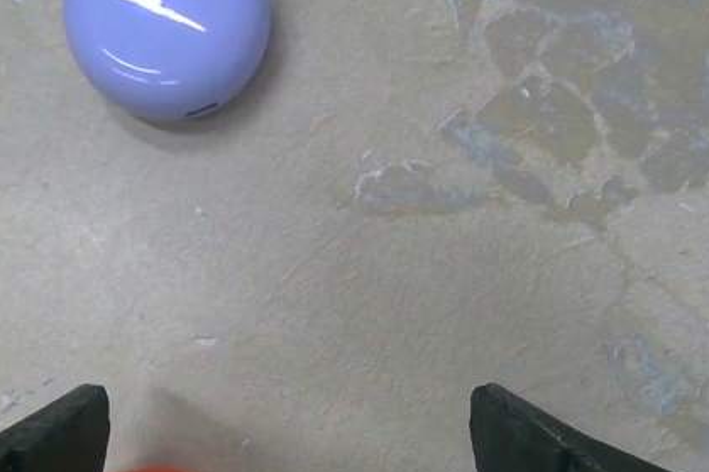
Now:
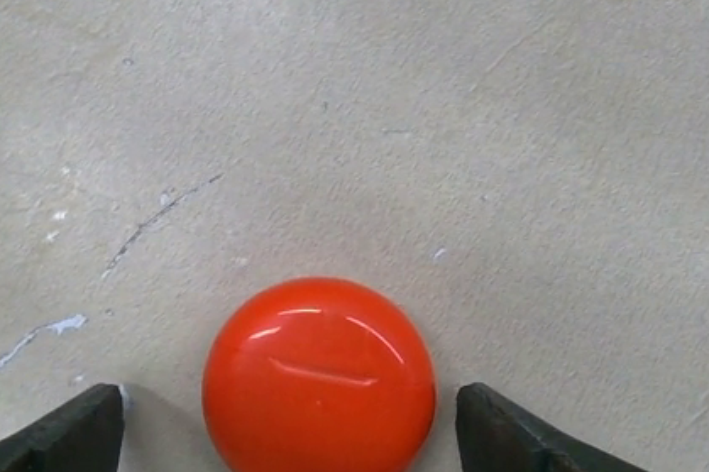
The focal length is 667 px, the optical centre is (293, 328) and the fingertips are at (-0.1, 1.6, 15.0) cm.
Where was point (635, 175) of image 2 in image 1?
[415, 369]
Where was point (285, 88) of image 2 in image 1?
[106, 302]
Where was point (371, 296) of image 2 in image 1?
out of view
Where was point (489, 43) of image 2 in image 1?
[282, 258]
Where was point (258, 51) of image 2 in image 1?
[82, 271]
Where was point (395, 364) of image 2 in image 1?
out of view
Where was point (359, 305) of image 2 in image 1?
out of view
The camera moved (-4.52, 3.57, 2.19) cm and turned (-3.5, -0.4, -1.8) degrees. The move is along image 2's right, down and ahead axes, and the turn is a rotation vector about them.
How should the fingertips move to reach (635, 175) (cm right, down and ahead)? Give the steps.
Match in image 1: (415, 369)
Lens distortion: small
Corrected for the turn = (415, 369) rotated by (3.5, 0.4, 1.8) degrees = (419, 332)
Shift in x = 419 − 635 = -216 px
Pixels from centre = 419 − 293 = 126 px
Depth = (focal length × move right − pixels from centre × move ahead) / shift = (667 × (-4.52) − 126 × 2.19) / (-216) = (-3014.84 − 275.94) / (-216) = -3290.78 / (-216) = 15.2 cm
Right of the camera = (x − centre x) × depth / focal length = (635 − 293) × 15.2 / 667 = 7.8 cm
Down from the camera = (y − centre y) × depth / focal length = (175 − 328) × 15.2 / 667 = -3.5 cm
Offset = (right, down, depth) − fingertips = (7.8, -3.5, 15.2) − (-0.1, 1.6, 15.0) = (7.9, -5.1, 0.2) cm
Between the fingers? no
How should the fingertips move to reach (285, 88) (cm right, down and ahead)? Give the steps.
Match in image 1: (106, 302)
Lens distortion: small
Corrected for the turn = (106, 302) rotated by (3.5, 0.4, 1.8) degrees = (112, 255)
Shift in x = 112 − 285 = -173 px
Pixels from centre = 112 − 293 = -181 px
Depth = (focal length × move right − pixels from centre × move ahead) / shift = (667 × (-4.52) − (-181) × 2.19) / (-173) = (-3014.84 − (-396.39)) / (-173) = -2618.45 / (-173) = 15.1 cm
Right of the camera = (x − centre x) × depth / focal length = (285 − 293) × 15.1 / 667 = -0.2 cm
Down from the camera = (y − centre y) × depth / focal length = (88 − 328) × 15.1 / 667 = -5.4 cm
Offset = (right, down, depth) − fingertips = (-0.2, -5.4, 15.1) − (-0.1, 1.6, 15.0) = (-0.1, -7.0, 0.1) cm
Between the fingers? no
